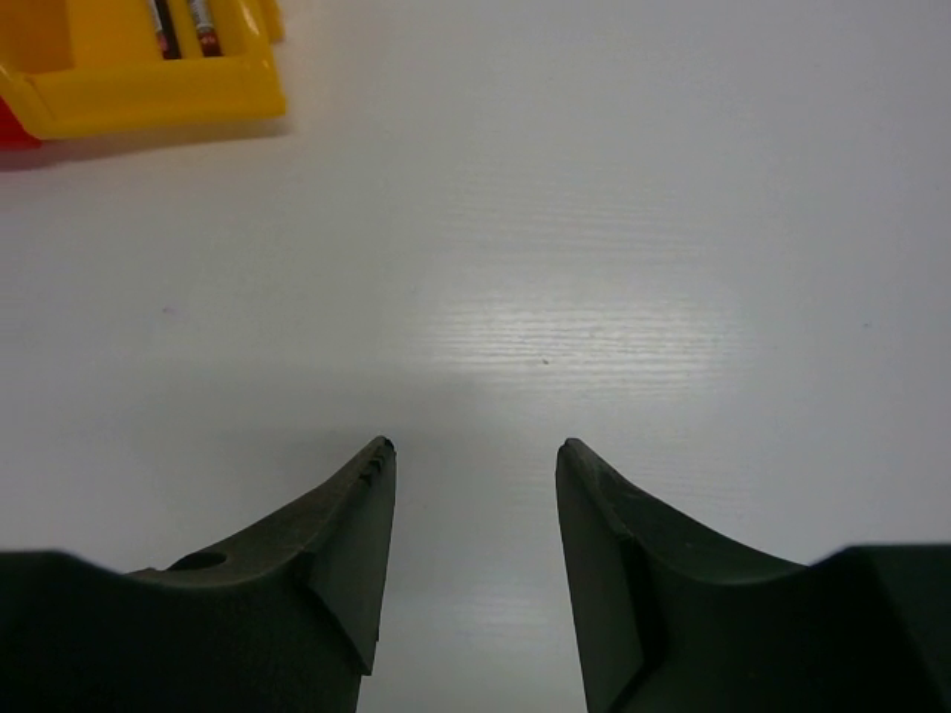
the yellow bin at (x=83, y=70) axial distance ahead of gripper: 18.6 cm.
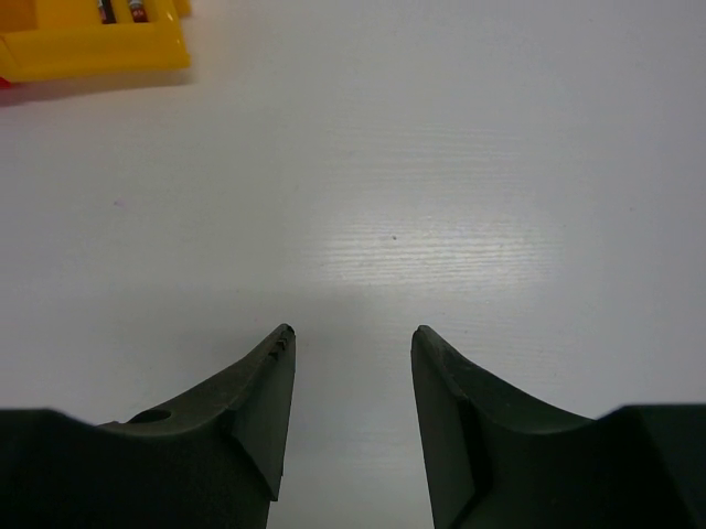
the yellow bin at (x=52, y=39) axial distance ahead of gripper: 20.1 cm.
